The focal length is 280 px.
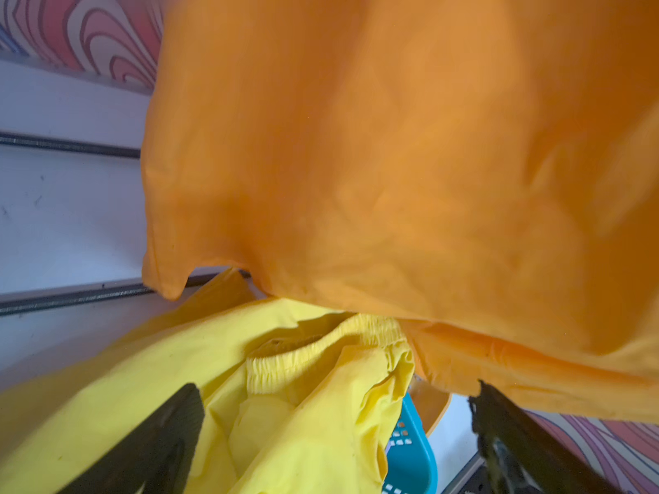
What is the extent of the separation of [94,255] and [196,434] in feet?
1.099

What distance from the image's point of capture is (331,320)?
343 millimetres

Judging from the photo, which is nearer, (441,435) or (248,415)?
(248,415)

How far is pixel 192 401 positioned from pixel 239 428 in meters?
0.186

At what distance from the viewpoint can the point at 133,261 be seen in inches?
13.76

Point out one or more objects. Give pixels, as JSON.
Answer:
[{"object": "orange shorts", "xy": [407, 170]}]

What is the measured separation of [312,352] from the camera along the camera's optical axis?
0.274 meters

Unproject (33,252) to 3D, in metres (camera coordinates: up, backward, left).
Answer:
(-0.005, -0.301, 0.316)

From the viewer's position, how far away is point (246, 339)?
0.915 ft

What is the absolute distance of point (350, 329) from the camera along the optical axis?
328 millimetres

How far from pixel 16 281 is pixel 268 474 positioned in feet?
1.022

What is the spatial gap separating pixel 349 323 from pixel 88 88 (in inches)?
19.16

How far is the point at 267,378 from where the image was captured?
0.254 metres

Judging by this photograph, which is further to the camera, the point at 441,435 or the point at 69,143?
the point at 441,435

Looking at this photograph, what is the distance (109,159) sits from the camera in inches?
15.02

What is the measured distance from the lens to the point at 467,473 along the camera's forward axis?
515mm

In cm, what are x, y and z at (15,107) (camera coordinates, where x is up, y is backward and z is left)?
(16.2, -34.5, 38.8)

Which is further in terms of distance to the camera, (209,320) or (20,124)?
(20,124)
